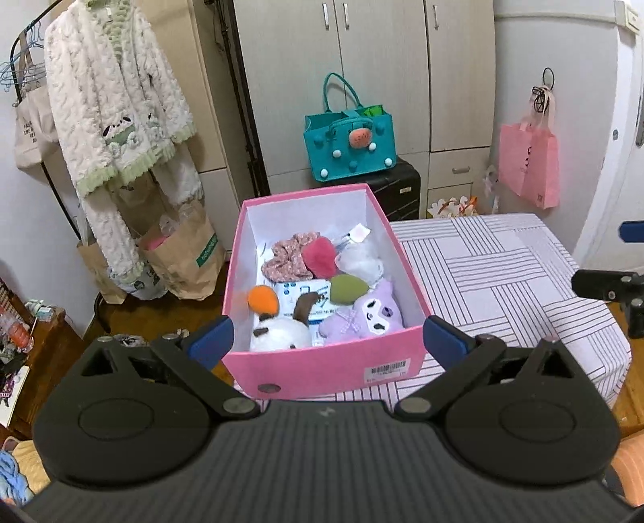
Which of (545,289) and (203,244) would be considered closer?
(545,289)

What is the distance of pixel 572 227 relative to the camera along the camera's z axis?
0.764 m

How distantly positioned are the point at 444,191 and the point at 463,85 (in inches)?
19.92

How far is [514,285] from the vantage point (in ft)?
1.311

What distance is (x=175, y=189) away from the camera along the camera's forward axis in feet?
3.573

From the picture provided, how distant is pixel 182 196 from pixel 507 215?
112.6 cm

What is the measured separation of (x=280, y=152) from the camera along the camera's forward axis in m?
1.078

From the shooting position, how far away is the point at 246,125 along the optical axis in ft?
4.011

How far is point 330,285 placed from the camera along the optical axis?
0.421 meters

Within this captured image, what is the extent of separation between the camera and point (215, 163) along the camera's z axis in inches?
46.23

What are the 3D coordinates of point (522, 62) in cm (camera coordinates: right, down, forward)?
(77.3, -72.7, 81.0)

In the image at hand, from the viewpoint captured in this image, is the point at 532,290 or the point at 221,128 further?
the point at 221,128

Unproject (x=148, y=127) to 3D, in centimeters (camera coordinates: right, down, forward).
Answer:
(-56.2, -38.8, 78.8)

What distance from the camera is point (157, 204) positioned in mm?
1168

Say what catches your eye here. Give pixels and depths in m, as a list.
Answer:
- pink bag (529, 169): 0.870 m
- teal bag (350, 145): 0.896 m
- white plush (282, 334): 0.305 m
- green sponge (348, 288): 0.380 m
- striped table (503, 290): 0.396 m
- purple plush (366, 318): 0.347 m

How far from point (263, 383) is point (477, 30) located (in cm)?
134.7

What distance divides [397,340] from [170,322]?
4.209 feet
